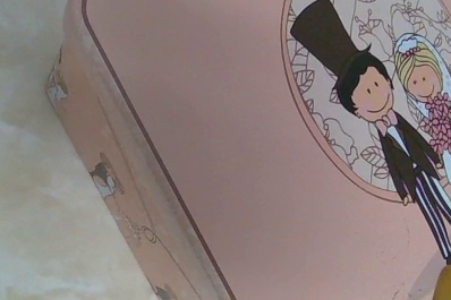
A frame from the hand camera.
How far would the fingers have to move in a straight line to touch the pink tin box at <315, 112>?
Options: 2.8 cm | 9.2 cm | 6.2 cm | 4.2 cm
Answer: 9.2 cm
